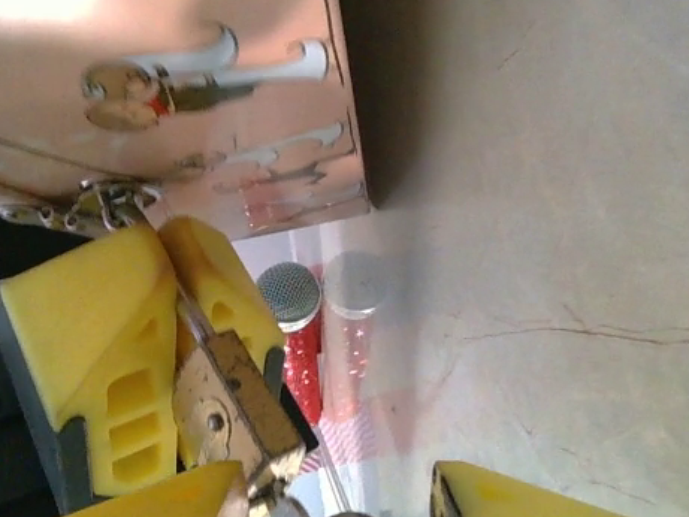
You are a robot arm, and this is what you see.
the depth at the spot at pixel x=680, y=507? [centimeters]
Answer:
Approximately 8.6 cm.
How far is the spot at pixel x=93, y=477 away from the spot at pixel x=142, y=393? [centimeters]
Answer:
Approximately 2.0 cm.
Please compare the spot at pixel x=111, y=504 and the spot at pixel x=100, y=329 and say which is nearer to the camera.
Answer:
The spot at pixel x=111, y=504.
